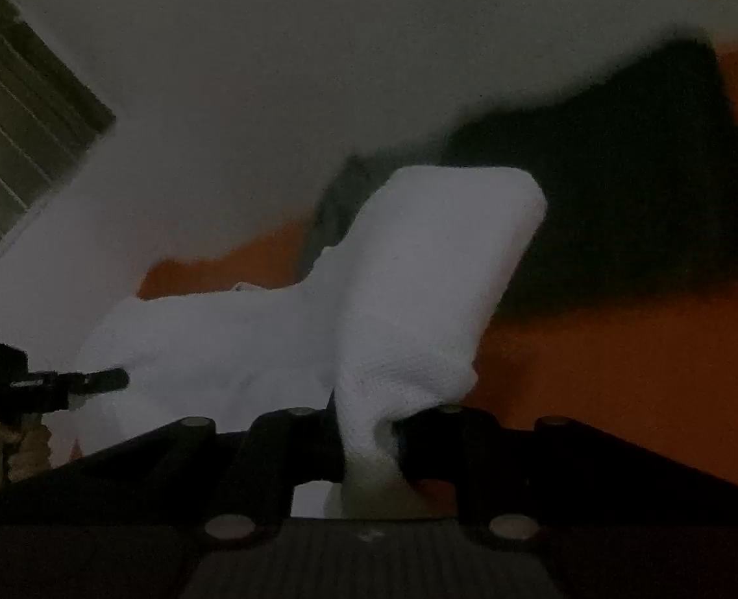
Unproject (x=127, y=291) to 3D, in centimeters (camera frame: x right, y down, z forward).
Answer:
(-72.9, -2.0, 133.7)

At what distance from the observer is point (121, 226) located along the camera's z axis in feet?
4.414

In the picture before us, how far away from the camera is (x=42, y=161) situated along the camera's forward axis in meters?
1.167

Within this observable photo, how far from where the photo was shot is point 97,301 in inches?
49.73

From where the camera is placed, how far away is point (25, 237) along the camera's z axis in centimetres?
112.3

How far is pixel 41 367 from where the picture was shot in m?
1.113

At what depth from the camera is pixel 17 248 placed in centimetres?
110.0

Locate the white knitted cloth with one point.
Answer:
(414, 290)

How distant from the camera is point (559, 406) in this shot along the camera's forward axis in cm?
33.6

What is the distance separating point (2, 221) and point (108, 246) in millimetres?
352

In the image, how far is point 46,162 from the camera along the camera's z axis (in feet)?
3.854

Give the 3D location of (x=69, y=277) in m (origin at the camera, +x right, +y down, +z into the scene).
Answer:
(-0.867, -0.058, 1.210)
